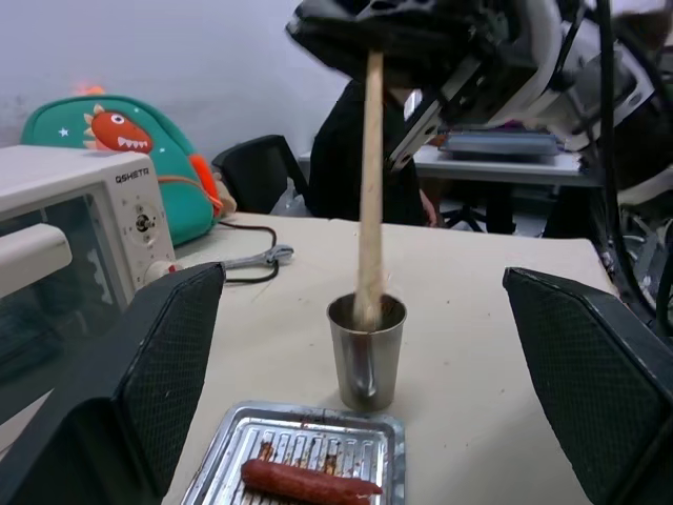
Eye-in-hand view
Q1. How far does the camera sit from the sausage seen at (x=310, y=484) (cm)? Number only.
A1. 25.5

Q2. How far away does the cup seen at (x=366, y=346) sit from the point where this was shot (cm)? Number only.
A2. 30.3

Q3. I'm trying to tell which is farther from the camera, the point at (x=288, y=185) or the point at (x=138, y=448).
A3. point at (x=288, y=185)

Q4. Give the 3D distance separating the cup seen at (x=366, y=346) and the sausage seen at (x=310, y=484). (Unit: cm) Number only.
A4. 9.8

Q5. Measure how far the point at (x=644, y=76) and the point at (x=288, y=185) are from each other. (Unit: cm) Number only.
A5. 86.3

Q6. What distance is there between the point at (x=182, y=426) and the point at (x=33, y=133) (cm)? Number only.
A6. 63.2

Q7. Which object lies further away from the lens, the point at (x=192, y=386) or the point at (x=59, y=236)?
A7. point at (x=59, y=236)

